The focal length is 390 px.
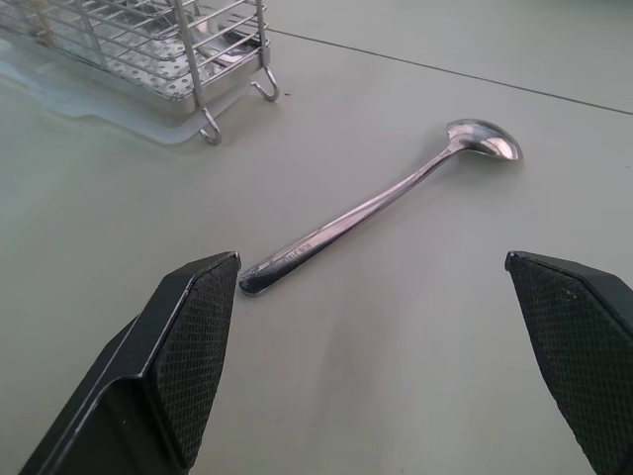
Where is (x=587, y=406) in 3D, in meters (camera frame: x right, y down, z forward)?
(0.050, 0.030, 0.070)

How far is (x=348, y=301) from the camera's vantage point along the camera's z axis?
17.2 centimetres

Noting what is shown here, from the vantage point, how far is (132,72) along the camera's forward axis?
0.23 meters

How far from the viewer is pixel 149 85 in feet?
0.72

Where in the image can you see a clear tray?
[108, 98]

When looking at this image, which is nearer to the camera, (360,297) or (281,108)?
(360,297)

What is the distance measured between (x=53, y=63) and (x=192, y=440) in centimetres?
30.2

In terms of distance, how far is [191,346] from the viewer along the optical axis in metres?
0.07

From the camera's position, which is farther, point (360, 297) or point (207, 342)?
point (360, 297)

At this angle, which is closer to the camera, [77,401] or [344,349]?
[77,401]

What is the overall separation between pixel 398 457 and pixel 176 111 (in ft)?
0.67

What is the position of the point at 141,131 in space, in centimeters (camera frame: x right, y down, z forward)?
(-10.6, -6.6, 24.0)

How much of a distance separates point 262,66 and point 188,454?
23.6 centimetres

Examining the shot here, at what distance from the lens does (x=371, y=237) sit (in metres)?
0.20

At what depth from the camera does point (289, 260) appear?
18.0 cm

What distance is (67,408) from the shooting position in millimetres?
54

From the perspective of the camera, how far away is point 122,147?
0.809ft
